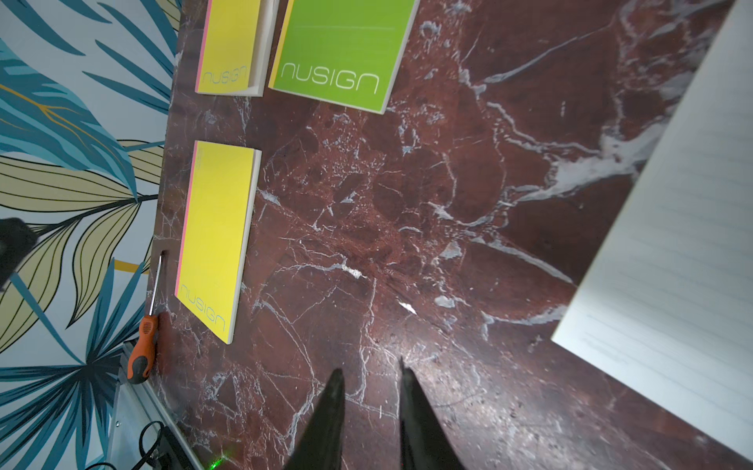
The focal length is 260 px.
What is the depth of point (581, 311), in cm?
13.6
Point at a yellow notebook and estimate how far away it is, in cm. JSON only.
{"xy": [223, 165], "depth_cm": 32.1}
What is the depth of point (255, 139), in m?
0.296
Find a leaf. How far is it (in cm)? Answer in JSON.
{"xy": [82, 145], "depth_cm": 39.8}
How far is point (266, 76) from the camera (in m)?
0.287
